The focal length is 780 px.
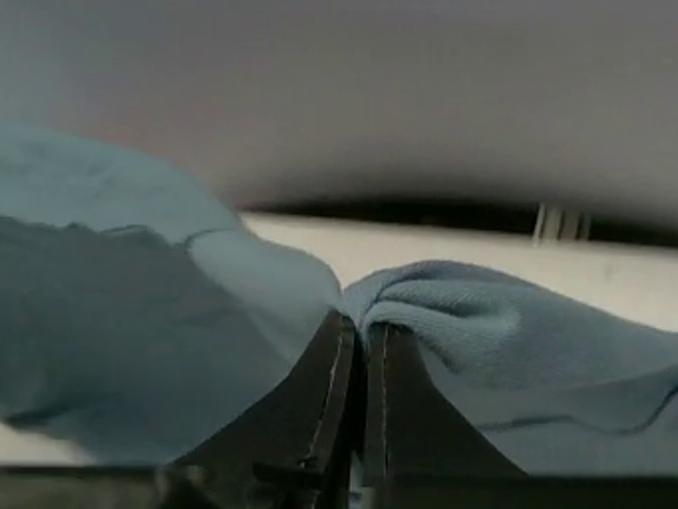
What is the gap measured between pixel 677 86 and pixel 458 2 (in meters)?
0.16

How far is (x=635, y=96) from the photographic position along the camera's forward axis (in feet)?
1.72

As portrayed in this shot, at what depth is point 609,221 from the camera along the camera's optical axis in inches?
26.58

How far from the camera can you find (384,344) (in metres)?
0.12

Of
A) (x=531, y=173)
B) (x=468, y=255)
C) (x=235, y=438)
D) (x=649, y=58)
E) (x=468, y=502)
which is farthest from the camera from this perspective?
(x=468, y=255)

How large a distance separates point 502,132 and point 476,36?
0.356 ft

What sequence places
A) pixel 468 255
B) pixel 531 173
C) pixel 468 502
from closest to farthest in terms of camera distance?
pixel 468 502 → pixel 531 173 → pixel 468 255

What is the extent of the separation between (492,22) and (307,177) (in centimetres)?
31.7

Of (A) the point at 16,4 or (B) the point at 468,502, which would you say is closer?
(B) the point at 468,502

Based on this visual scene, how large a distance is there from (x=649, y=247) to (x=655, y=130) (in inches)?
5.38

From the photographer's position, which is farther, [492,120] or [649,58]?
[492,120]

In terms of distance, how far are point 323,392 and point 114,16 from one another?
2.010 feet

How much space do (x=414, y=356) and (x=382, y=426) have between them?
0.097 feet

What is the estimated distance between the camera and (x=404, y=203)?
30.32 inches

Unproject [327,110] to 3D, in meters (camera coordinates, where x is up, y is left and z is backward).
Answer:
(0.123, 0.009, -0.669)

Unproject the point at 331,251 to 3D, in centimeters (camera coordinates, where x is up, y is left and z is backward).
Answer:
(0.3, 0.6, -77.0)

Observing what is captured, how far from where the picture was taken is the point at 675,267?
63.0 centimetres

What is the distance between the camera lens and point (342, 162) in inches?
29.07

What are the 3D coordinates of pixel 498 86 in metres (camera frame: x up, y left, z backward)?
(0.124, -0.118, -0.567)

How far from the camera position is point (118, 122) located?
801mm

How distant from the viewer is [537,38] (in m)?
0.51

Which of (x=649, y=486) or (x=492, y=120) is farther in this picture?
(x=492, y=120)

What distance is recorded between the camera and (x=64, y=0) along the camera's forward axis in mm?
649
